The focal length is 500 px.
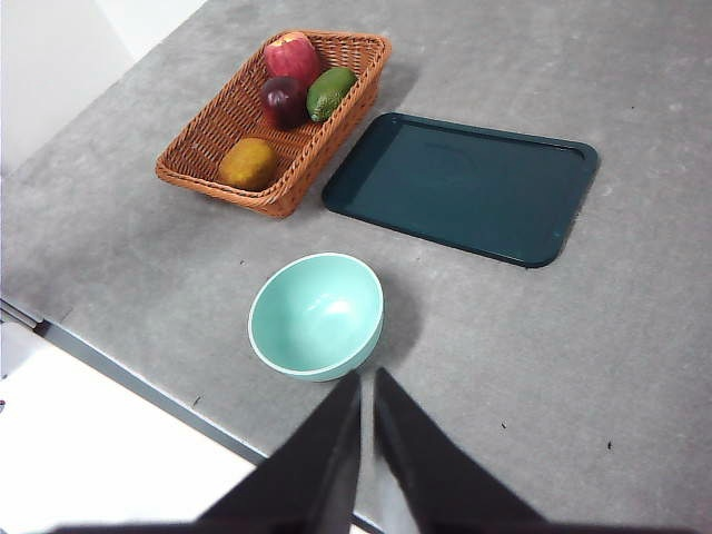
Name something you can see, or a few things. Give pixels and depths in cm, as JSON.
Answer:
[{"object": "empty bowl", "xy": [317, 316], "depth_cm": 48.3}, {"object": "basket", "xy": [211, 126], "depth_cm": 63.6}, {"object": "yellowish fruit", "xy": [248, 162], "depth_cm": 57.4}]

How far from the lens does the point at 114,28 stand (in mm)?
1374

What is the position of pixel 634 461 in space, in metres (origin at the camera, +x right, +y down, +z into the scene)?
(0.189, 0.138, 0.354)

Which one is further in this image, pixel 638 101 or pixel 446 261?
pixel 638 101

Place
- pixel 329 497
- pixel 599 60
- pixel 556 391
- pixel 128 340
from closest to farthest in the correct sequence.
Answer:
pixel 329 497, pixel 556 391, pixel 128 340, pixel 599 60

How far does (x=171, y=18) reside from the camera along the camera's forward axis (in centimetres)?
124.7

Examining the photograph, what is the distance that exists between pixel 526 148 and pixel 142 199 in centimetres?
48.2

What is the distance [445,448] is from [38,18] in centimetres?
151.5

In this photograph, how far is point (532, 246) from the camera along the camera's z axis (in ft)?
1.546

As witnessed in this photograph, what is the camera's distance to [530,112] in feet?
1.909

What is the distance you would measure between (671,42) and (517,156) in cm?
25.0

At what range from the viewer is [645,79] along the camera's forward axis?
0.567 m

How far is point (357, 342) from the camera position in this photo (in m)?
0.455

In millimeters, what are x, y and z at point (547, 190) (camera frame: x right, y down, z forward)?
(184, -75, 506)

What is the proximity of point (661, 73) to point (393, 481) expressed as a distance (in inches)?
24.84

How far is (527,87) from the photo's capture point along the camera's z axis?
608mm

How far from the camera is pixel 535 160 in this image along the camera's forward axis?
53.2 cm

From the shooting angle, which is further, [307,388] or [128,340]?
[128,340]
